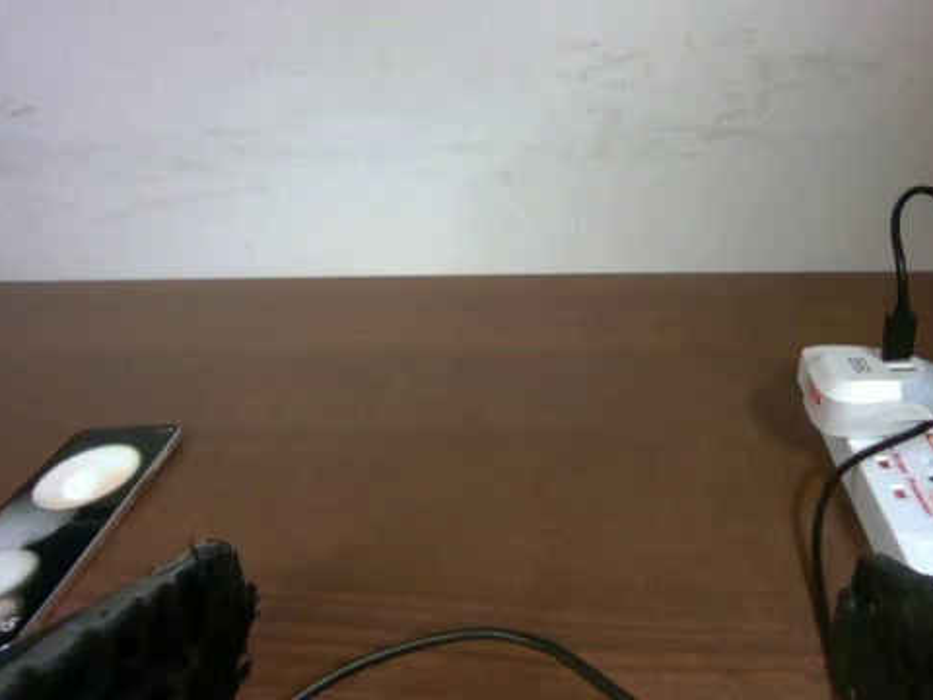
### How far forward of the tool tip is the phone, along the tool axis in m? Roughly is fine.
Approximately 0.16 m.

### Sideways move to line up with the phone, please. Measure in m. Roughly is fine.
Estimate: 0.27 m to the left.

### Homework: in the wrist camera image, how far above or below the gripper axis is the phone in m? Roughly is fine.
I'd say 0.16 m down.

